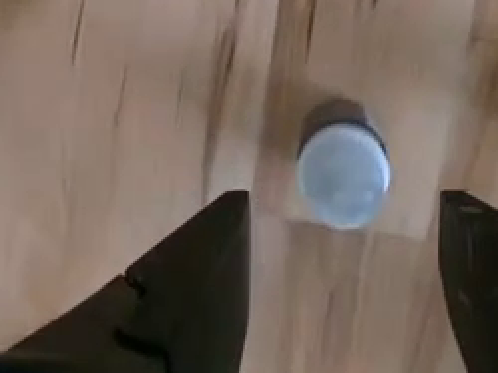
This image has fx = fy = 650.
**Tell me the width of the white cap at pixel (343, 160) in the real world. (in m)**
About 0.017 metres

